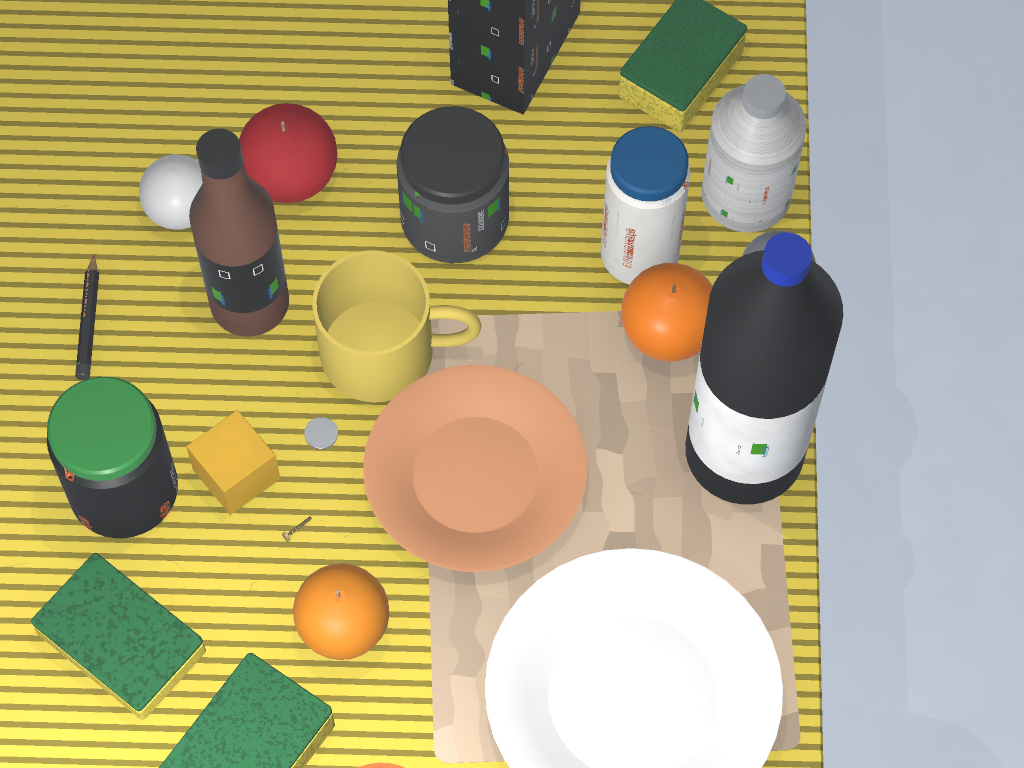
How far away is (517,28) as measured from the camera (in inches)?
74.12

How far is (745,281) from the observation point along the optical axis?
5.339 feet

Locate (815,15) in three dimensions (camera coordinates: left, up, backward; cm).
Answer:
(-33.4, 40.5, -280.9)

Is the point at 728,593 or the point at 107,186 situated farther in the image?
the point at 107,186

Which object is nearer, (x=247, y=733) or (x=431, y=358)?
(x=247, y=733)

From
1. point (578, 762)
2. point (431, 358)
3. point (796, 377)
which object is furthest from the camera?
point (431, 358)

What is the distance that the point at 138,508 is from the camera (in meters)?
1.799

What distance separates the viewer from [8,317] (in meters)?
1.918

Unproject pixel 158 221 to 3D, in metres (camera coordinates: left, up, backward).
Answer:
(0.266, 0.122, -1.919)

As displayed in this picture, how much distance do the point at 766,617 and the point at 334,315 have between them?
39.1 cm

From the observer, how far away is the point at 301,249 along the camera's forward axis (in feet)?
6.373

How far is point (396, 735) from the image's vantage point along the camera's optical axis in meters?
1.784

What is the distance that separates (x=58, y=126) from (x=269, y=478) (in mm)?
350

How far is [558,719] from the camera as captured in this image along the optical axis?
5.855 ft

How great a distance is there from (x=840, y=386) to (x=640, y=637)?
0.868m

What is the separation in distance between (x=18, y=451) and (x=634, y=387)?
456 millimetres

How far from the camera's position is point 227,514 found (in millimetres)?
1853
